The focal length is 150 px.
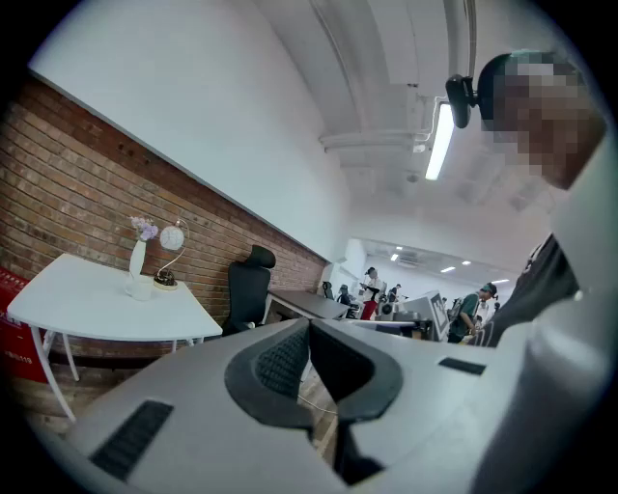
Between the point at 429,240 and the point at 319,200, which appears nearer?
the point at 319,200

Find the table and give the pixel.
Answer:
[87, 310]

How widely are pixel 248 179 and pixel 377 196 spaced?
118.32 inches

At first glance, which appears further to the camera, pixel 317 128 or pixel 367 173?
pixel 367 173

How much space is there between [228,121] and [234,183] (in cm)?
44.9

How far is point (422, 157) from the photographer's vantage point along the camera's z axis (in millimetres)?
1687

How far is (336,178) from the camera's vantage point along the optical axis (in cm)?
243.9

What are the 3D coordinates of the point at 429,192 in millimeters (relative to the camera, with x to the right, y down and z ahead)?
(2366, -1065, 2308)

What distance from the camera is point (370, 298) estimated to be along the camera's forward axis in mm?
3020

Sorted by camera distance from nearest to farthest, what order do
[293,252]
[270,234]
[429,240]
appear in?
[270,234]
[293,252]
[429,240]

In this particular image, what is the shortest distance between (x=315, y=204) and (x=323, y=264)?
1.495 m

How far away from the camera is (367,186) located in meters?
2.891

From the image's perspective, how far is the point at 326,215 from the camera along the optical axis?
7.799 ft

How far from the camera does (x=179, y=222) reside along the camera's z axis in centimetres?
65.3

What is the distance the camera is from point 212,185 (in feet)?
2.614

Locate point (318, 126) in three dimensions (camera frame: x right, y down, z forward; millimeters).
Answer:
(117, -1593, 1620)

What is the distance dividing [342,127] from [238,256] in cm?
214.4

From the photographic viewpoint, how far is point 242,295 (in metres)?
1.150
